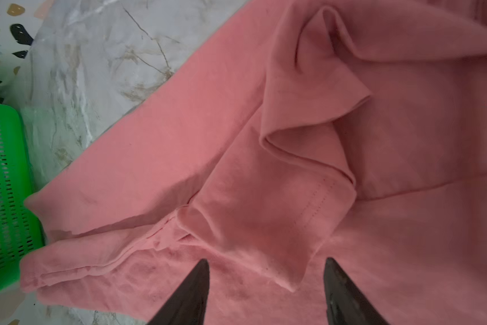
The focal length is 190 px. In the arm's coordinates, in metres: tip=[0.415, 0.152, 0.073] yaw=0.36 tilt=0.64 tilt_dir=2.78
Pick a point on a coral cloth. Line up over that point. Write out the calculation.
Coral cloth: at (372, 76)
Going straight down, the gripper lands at: (276, 254)
Error right in the image ≈ 0.044 m
Error up in the image ≈ 0.091 m
Image right, in the arm's axes = (cos(yaw), sin(yaw)) = (cos(0.36), sin(0.36)) = (0.936, 0.352)
Image up, in the arm's axes = (-sin(yaw), cos(yaw)) = (-0.352, 0.936)
Move = error right × image right + error up × image up = 0.044 × (0.936, 0.352) + 0.091 × (-0.352, 0.936) = (0.009, 0.101) m
Goal = tip + move = (0.415, 0.152) + (0.009, 0.101) = (0.424, 0.253) m
Distance to move = √(0.009² + 0.101²) = 0.101 m
Already lined up (within 0.02 m)? 0.101 ≥ 0.02, so no
